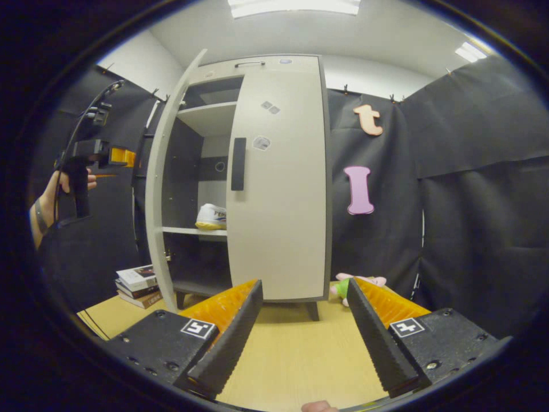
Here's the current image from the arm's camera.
### how far away is the yellow sole at (209, 226) from the camera in this shot
Answer in centimeters. Digits only.
48.0

### which of the black handle at (238, 163) and the spot at (424, 121) does the camera see from farther away
spot at (424, 121)

### How far from the camera would you say the spot at (432, 110) is, in centimeters? Digits only.
63.3

